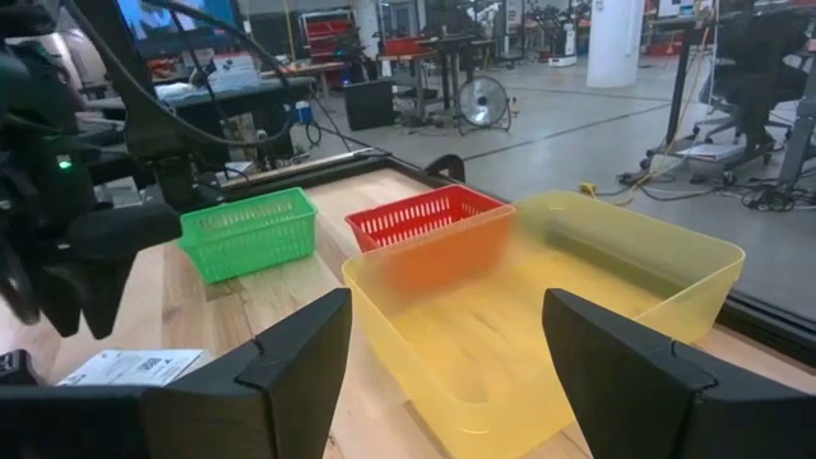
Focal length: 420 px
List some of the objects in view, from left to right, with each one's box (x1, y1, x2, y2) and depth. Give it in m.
1. white labeled package: [59, 349, 204, 386], 0.308 m
2. green plastic basket: [178, 187, 316, 283], 0.454 m
3. yellow plastic bin: [343, 191, 745, 459], 0.323 m
4. black electronic device: [344, 79, 395, 131], 4.824 m
5. red plastic basket: [346, 185, 504, 252], 0.480 m
6. red plastic basket: [385, 37, 430, 55], 4.493 m
7. silver floor fan: [456, 76, 511, 135], 4.450 m
8. black office chair: [692, 66, 802, 144], 2.589 m

